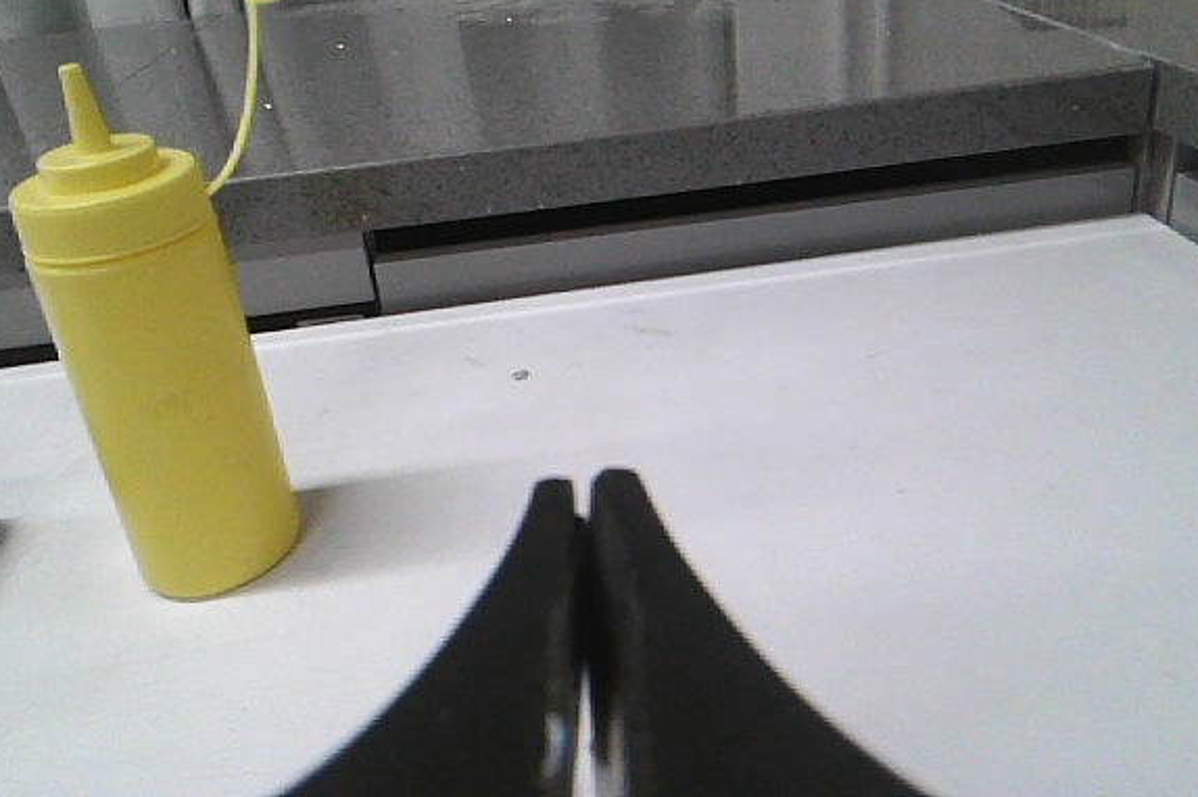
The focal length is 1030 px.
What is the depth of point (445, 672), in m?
0.075
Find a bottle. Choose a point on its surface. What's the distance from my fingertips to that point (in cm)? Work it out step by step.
Where the fingertips would meet: pixel (610, 554), depth ≈ 11.7 cm
Bottle: pixel (128, 263), depth ≈ 33.7 cm
Ahead = object depth − fingertip depth = 33.7 − 11.7 = 22.0 cm
Right of the fingertips ≈ -15.2 cm
Down from the fingertips ≈ -3.5 cm
Distance = √(ahead² + right² + down²) = √(22.0² + (-15.2)² + (-3.5)²) = 27.0 cm
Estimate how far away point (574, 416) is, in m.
0.490
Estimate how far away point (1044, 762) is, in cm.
29.9
